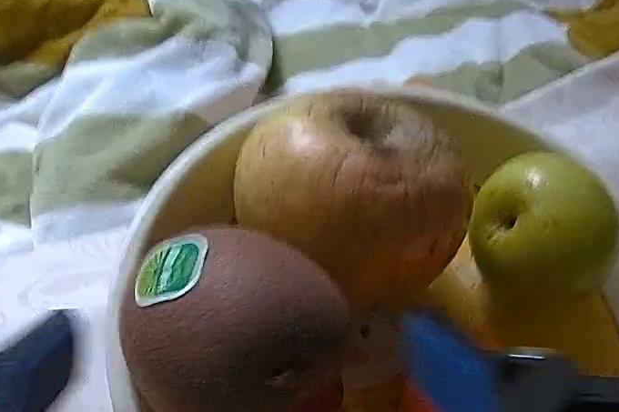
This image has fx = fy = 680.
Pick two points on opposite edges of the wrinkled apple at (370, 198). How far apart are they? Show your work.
True size ~ 6.8 cm
Opposite edges: (263, 120), (452, 257)
Apparent size = sqrt((452 - 263)**2 + (257 - 120)**2) = 233 px
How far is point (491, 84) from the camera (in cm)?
53.1
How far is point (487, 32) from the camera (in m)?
0.59
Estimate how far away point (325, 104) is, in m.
0.20
